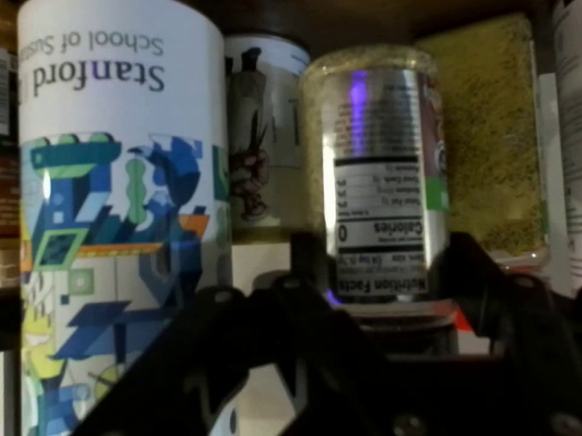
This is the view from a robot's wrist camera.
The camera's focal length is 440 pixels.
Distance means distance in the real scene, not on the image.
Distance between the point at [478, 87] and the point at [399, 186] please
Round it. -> 4 in
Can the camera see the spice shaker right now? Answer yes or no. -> yes
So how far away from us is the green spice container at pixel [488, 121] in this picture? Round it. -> 8 in
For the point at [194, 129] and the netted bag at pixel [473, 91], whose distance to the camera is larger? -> not in this picture
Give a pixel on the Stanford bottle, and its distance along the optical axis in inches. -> [125, 91], 6 in
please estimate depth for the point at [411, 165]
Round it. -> 6 in
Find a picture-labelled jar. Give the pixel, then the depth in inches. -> [270, 121], 8 in
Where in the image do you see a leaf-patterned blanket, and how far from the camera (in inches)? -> not in frame
